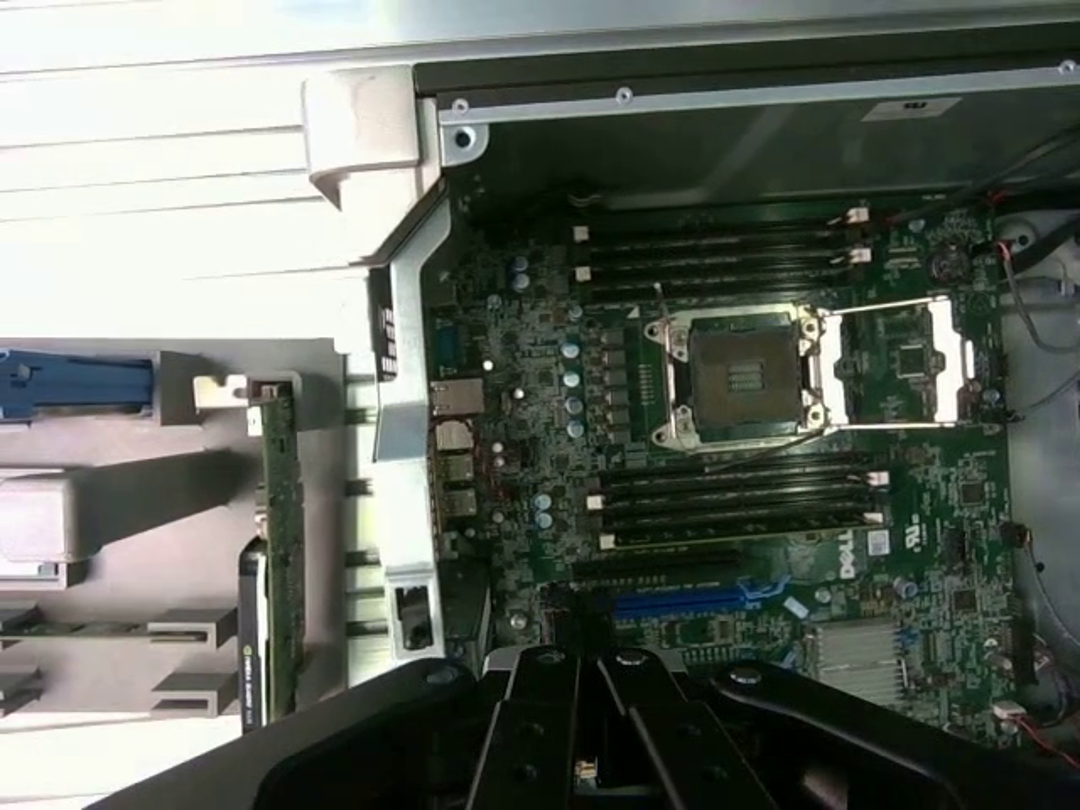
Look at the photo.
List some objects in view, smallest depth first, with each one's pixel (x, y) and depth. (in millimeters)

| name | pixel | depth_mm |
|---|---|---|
| blue connector | [31, 382] | 244 |
| blue connector | [745, 596] | 347 |
| green motherboard | [775, 432] | 353 |

